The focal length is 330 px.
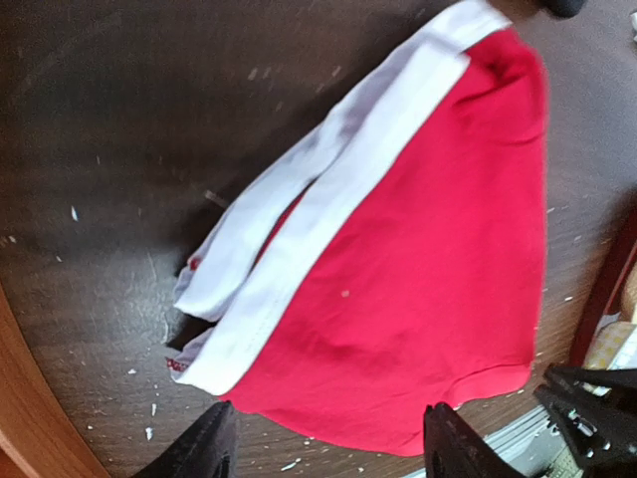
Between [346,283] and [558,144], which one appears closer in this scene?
[346,283]

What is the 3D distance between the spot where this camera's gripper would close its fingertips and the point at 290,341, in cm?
4.5

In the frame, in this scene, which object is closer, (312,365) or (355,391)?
(312,365)

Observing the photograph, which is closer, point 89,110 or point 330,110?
point 89,110

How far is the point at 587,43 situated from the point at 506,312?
215mm

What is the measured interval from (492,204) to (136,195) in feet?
0.516

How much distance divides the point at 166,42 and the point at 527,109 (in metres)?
0.145

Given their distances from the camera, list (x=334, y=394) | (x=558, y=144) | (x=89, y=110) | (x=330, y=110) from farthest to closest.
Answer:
(x=558, y=144) → (x=334, y=394) → (x=330, y=110) → (x=89, y=110)

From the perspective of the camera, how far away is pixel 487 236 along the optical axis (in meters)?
0.158

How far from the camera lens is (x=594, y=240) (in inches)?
10.03

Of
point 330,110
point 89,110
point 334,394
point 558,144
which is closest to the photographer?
point 89,110

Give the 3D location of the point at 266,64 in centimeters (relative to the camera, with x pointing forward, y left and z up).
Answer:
(11.4, 2.4, 7.1)

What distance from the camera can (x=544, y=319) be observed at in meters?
0.262

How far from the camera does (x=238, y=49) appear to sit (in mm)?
108

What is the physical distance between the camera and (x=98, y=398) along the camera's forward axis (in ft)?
0.448

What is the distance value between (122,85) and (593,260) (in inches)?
15.44

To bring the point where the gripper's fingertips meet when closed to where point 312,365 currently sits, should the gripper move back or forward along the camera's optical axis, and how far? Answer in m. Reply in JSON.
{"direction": "forward", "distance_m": 0.045}

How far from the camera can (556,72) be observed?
6.53 inches

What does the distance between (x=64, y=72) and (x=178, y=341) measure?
126mm

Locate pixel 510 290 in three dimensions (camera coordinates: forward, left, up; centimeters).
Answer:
(17.8, -10.8, -2.5)

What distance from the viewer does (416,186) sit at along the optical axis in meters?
0.135

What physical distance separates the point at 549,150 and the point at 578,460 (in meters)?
0.215

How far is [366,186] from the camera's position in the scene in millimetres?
127

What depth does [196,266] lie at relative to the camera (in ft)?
0.394

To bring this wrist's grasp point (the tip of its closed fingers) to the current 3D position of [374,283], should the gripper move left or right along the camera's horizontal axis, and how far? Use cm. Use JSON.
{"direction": "right", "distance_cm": 1.9}

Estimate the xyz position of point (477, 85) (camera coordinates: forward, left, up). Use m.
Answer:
(0.116, -0.061, 0.066)

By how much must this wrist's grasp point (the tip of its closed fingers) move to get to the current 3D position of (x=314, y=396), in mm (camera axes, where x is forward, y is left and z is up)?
(56, 8, -19)
